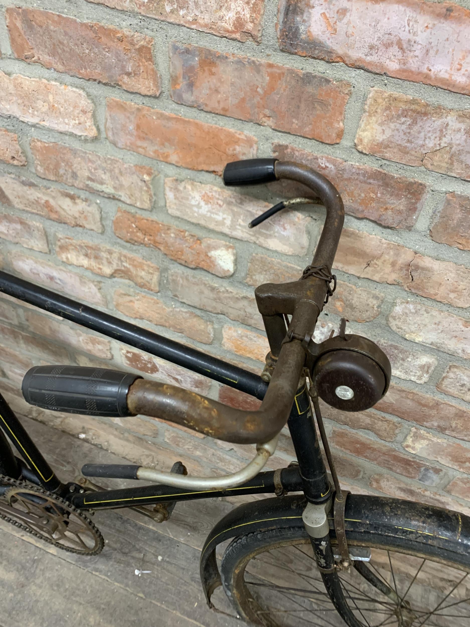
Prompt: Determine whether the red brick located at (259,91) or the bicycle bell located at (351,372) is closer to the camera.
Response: the bicycle bell

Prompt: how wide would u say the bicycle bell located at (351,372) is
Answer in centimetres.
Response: 7.2 cm

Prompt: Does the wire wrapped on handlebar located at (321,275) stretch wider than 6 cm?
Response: no

